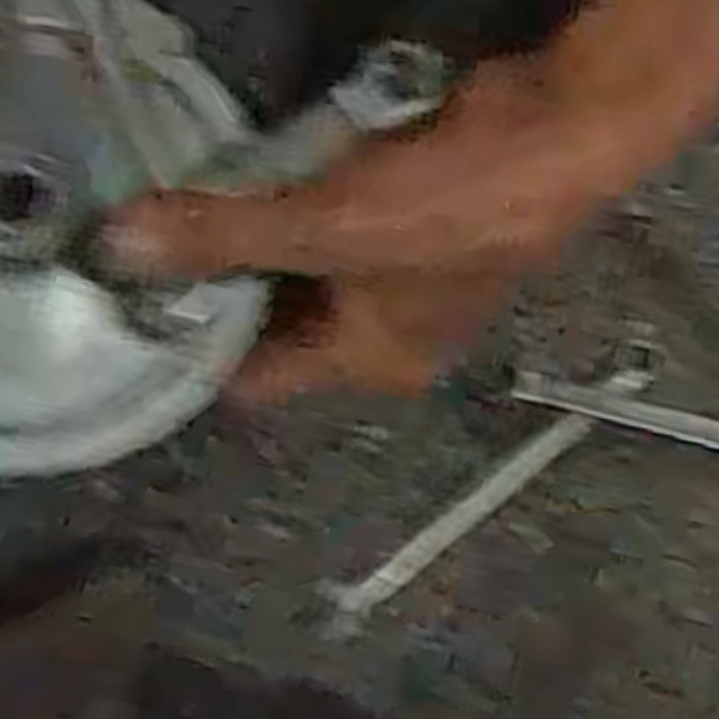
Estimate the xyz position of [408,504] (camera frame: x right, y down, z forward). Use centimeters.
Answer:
(1.5, 4.4, 39.1)

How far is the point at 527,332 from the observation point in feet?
1.313

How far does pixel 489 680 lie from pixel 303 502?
0.250 feet

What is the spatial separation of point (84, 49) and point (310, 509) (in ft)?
0.494

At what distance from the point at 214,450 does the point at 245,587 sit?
42mm

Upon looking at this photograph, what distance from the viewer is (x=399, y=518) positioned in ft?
1.280

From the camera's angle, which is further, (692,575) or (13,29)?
(692,575)

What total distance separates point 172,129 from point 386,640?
0.159 meters

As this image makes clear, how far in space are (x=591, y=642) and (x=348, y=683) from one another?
0.238ft

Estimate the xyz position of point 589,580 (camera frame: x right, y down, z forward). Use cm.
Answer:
(6.9, 6.6, 38.5)

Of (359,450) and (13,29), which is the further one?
(359,450)

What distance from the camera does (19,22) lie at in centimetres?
34.4

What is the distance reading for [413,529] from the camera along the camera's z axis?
1.274ft

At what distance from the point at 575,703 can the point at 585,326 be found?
0.375 feet

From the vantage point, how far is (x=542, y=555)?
387 mm

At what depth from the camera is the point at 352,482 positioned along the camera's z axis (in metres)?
0.395

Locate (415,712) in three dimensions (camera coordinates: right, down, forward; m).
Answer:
(0.016, 0.101, 0.374)

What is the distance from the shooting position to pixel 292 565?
1.275 feet

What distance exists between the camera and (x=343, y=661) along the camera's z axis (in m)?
0.376

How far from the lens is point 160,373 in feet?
1.122

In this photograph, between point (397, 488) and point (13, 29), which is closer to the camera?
point (13, 29)
